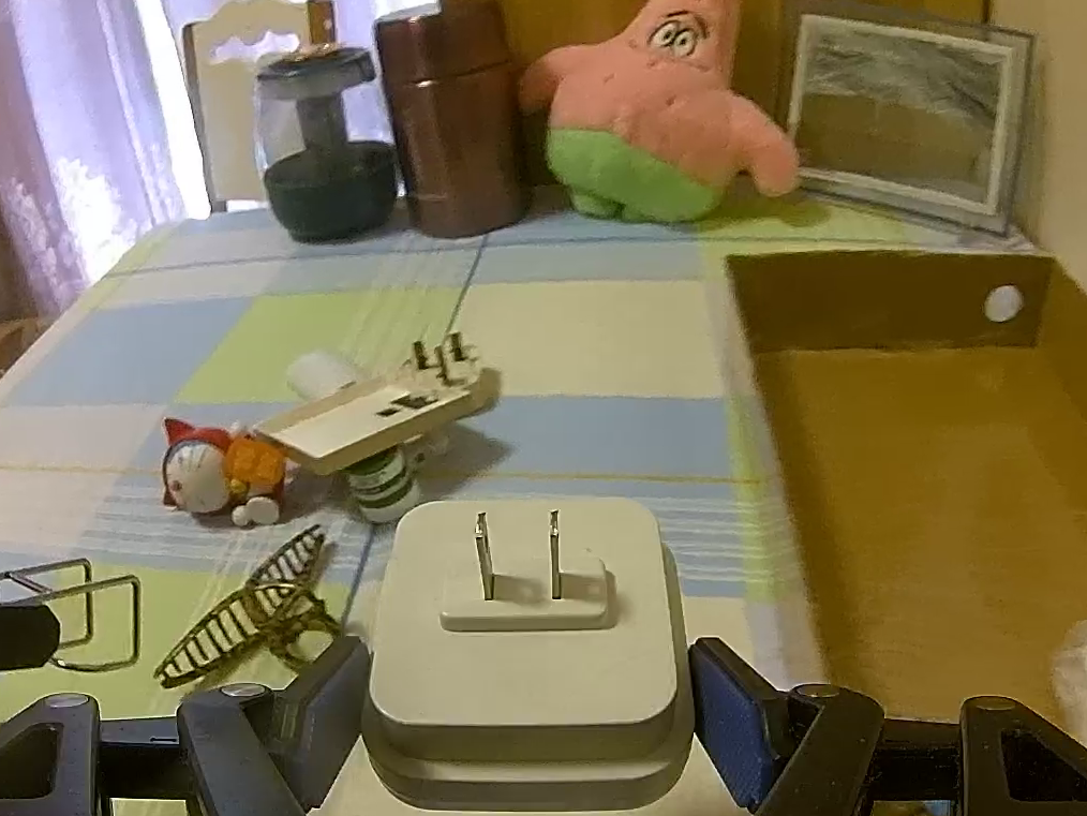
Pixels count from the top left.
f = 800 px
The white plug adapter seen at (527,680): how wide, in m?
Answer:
0.051 m.
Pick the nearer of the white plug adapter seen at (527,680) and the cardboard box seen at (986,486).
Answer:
The white plug adapter.
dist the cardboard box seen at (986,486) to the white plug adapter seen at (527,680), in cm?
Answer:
32.5 cm.
